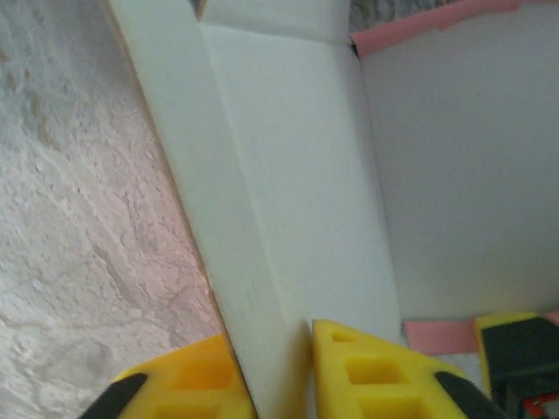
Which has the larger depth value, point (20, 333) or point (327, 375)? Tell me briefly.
As for point (20, 333) and point (327, 375), the farther away is point (20, 333).
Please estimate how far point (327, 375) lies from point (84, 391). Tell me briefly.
The segment joining point (327, 375) and point (84, 391) has a length of 0.204 meters.
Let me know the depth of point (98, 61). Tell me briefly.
In this image, the depth of point (98, 61) is roughly 0.202 meters.
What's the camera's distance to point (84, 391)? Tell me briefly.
The depth of point (84, 391) is 0.201 meters.
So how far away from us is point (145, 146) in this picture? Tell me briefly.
Looking through the camera, point (145, 146) is about 0.211 meters away.
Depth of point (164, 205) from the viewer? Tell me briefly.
Point (164, 205) lies at roughly 0.216 meters from the camera.
